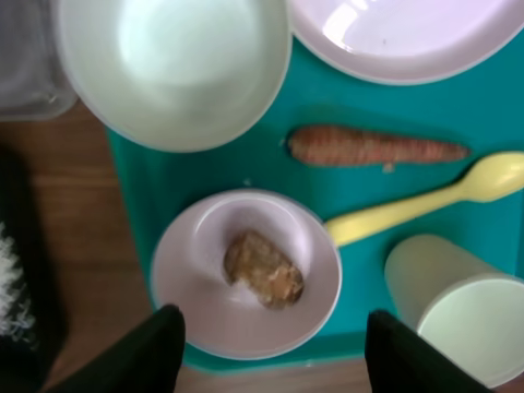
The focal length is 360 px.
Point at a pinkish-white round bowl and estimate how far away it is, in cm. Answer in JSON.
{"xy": [237, 331], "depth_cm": 24.9}
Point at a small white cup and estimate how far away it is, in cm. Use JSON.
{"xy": [473, 309], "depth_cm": 19.8}
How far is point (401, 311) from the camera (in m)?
0.234
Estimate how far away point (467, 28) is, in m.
0.222
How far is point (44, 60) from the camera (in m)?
0.222
